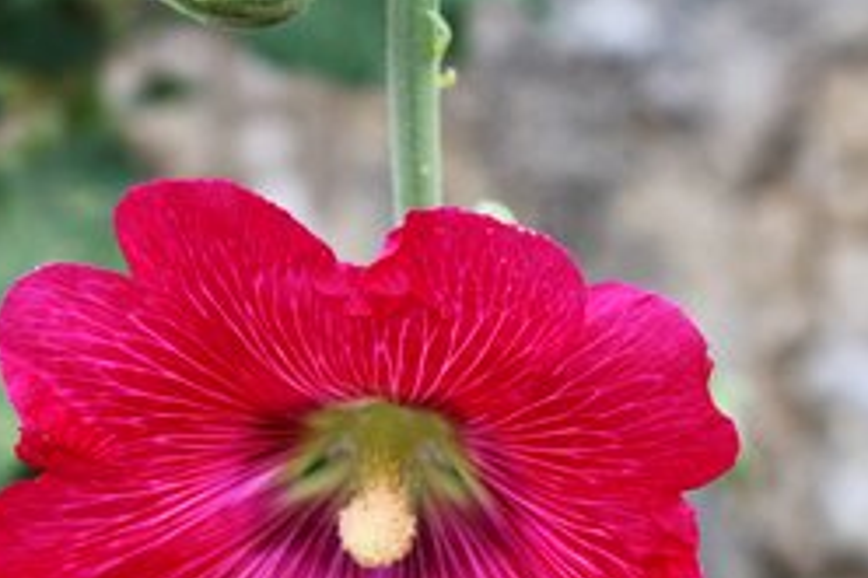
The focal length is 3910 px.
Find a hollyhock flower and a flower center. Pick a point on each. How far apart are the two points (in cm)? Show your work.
Hollyhock flower: at (358, 520), depth ≈ 50.3 cm
Flower center: at (379, 474), depth ≈ 50.6 cm
Gap in the image plane ≈ 0.6 cm
Depth gap = 50.6 − 50.3 = 0.3 cm
Distance = √(gap in the image plane² + depth gap²) = √(0.6² + 0.3²) = 0.7 cm
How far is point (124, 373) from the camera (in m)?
0.466
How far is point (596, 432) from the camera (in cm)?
46.4
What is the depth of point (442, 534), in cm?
50.5
